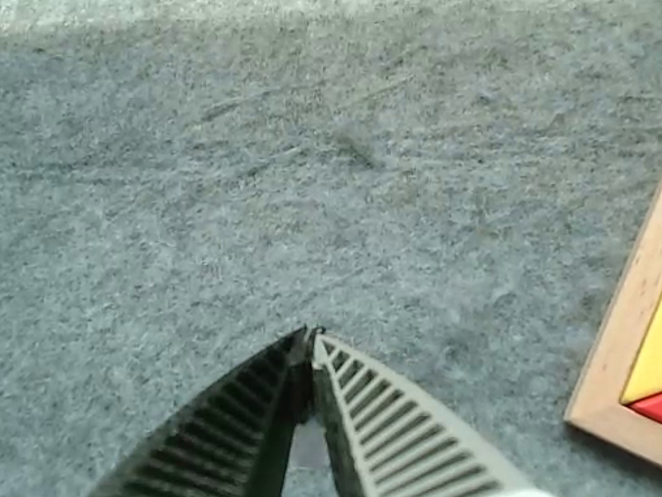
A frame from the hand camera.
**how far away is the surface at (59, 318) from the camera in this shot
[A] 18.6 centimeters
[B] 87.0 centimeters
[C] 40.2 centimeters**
[A]

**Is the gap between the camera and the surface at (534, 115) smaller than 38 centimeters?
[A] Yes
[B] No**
[A]

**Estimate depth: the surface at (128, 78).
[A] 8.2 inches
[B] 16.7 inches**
[A]

